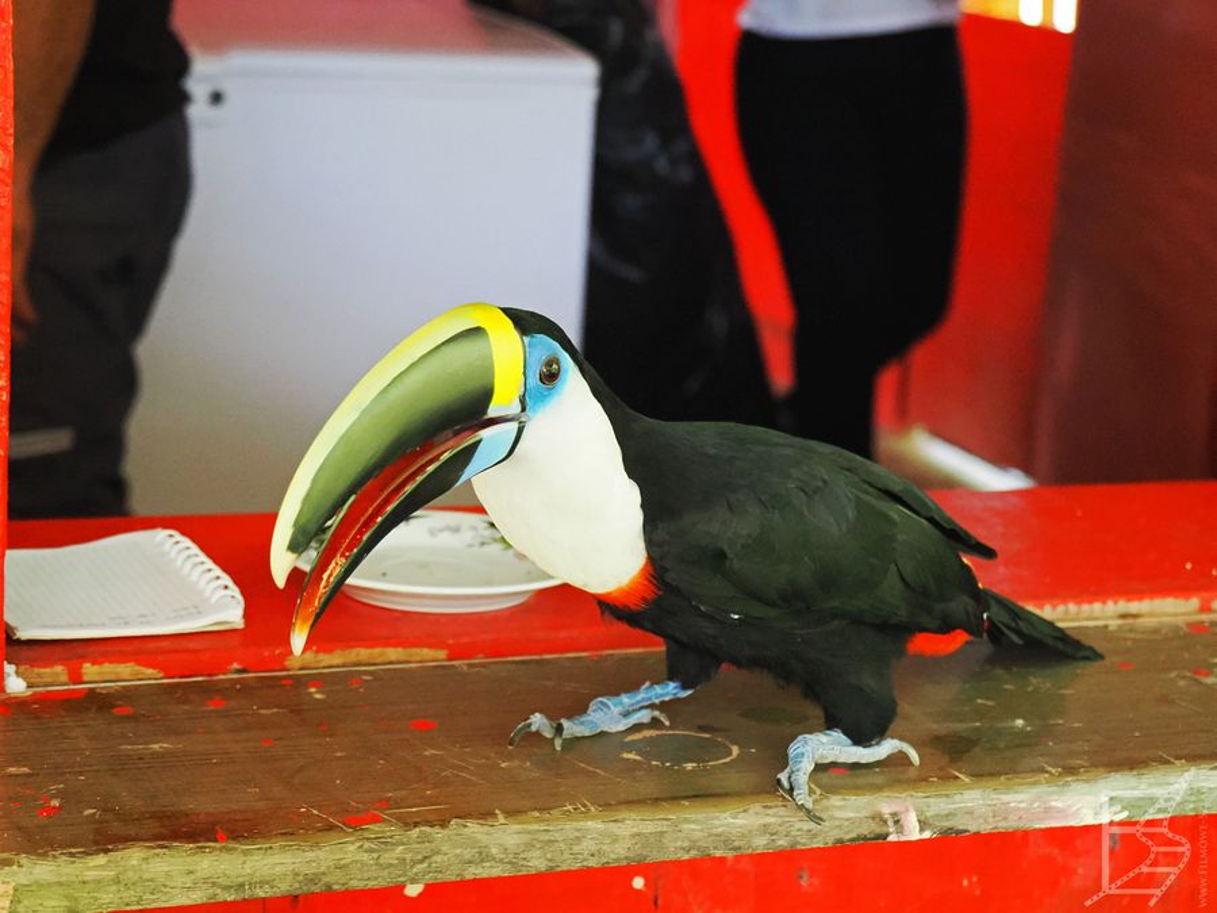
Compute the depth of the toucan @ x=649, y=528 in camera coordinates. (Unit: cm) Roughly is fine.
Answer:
Maybe 120cm.
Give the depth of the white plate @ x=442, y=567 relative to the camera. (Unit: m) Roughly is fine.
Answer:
About 1.48m.
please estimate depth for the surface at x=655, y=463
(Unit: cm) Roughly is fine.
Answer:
Roughly 120cm from the viewpoint.
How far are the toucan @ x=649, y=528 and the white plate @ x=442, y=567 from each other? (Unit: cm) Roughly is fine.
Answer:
The distance is about 31cm.
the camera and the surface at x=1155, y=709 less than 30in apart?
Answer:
No
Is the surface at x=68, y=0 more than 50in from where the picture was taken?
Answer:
Yes
